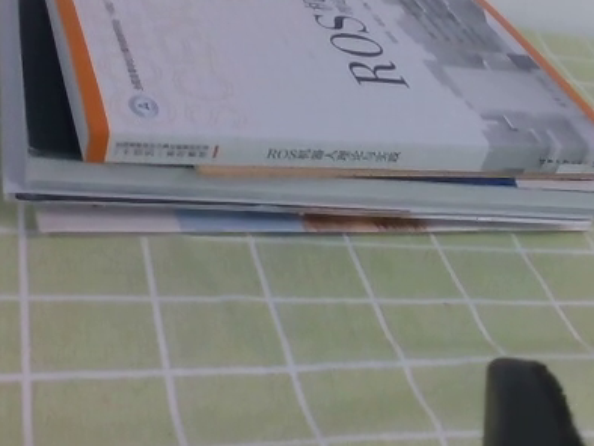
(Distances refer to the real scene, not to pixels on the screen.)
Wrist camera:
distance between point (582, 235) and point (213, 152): 22.1 cm.
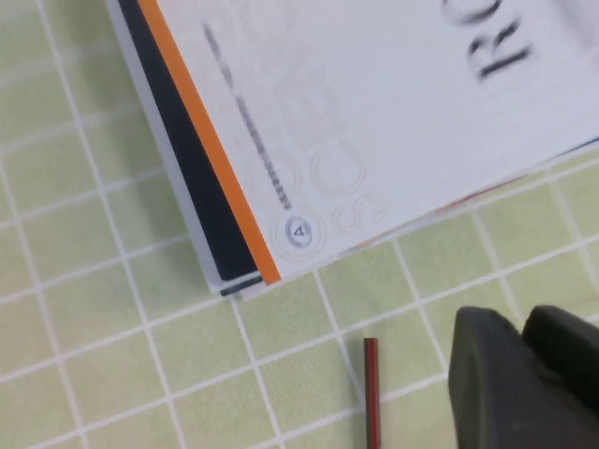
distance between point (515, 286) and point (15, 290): 27.1 cm.
